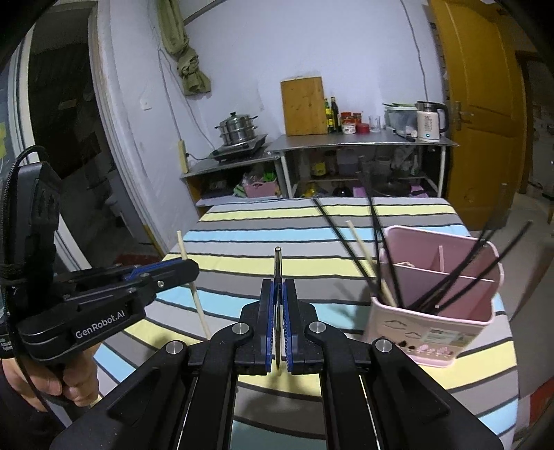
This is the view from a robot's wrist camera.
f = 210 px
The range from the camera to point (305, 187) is 1.57 m.
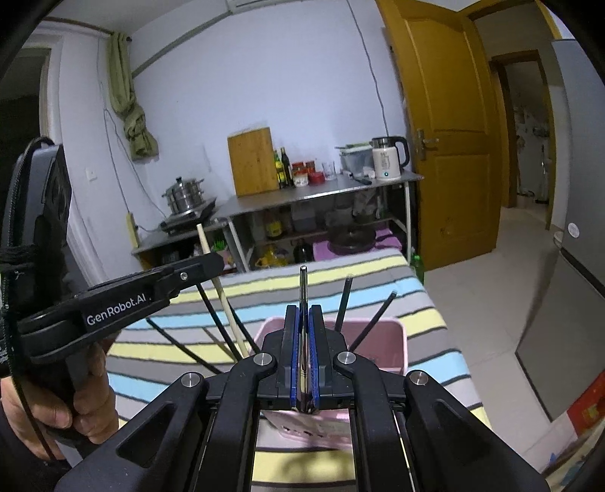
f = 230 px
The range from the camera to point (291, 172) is 1.49 m.
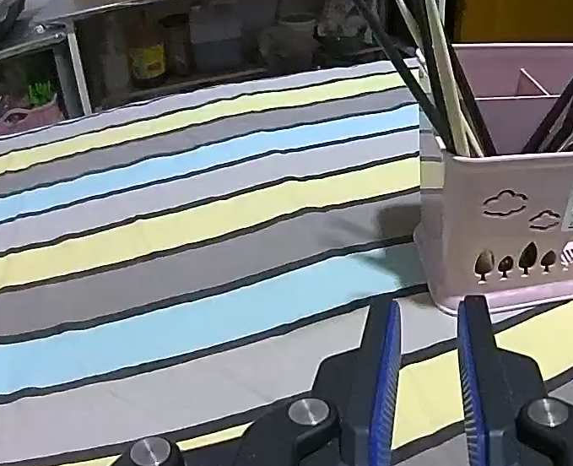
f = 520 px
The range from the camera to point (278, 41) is 1.55 m.
